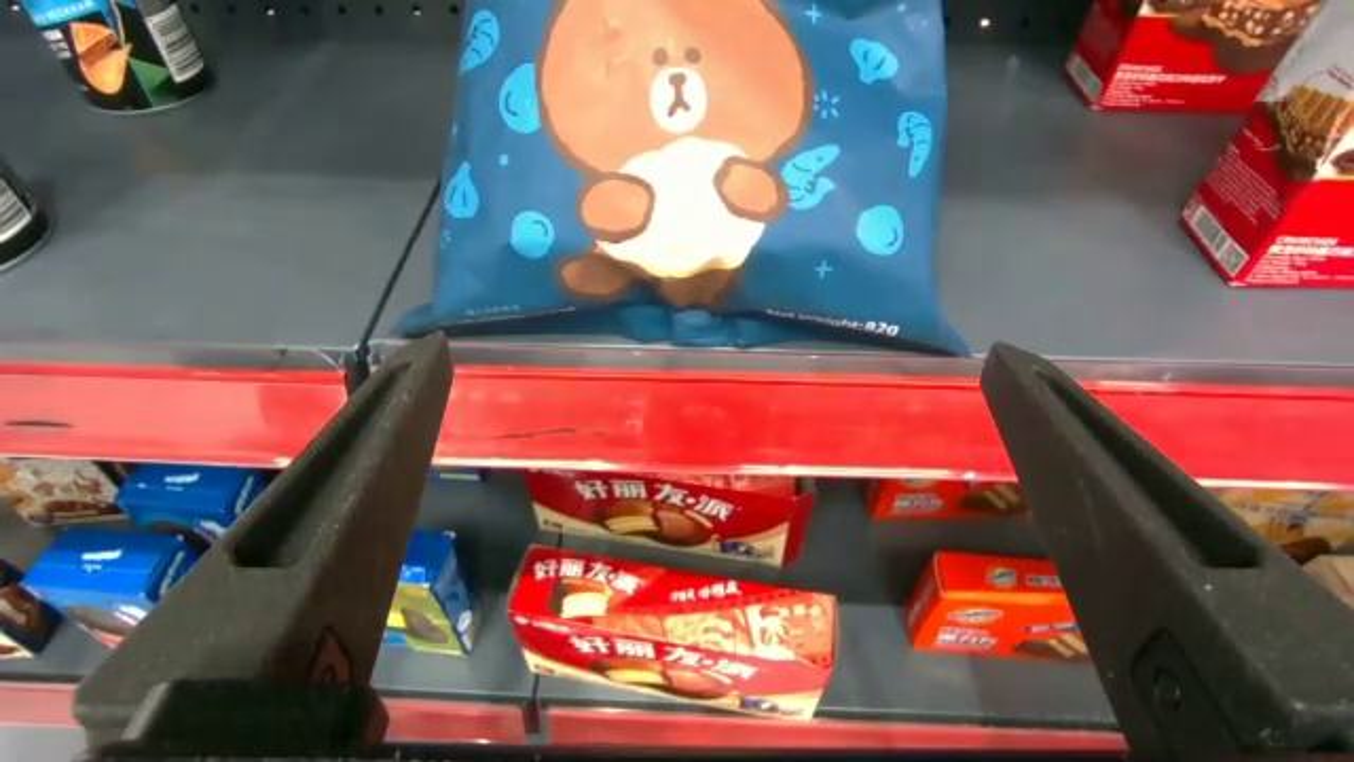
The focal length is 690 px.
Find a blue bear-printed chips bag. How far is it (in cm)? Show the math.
Pixel: (692, 168)
Opposite edges: (448, 161), (938, 176)
Size in the image = √((938 − 448)² + (176 − 161)²) = 490 px
Real size ≈ 16.7 cm
Distance = focal length × real size / size in the image = 690 × 16.7 / 490 = 23.5 cm
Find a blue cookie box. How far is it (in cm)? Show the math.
Pixel: (111, 570)
Opposite edges: (104, 607), (116, 530)
Size in the image = √((116 − 104)² + (607 − 530)²) = 78 px
Real size ≈ 5.7 cm
Distance = focal length × real size / size in the image = 690 × 5.7 / 78 = 50.4 cm
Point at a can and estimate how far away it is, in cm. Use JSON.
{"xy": [119, 41], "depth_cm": 37.0}
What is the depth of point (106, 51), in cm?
37.1
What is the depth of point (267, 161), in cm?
35.9
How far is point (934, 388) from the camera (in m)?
0.26
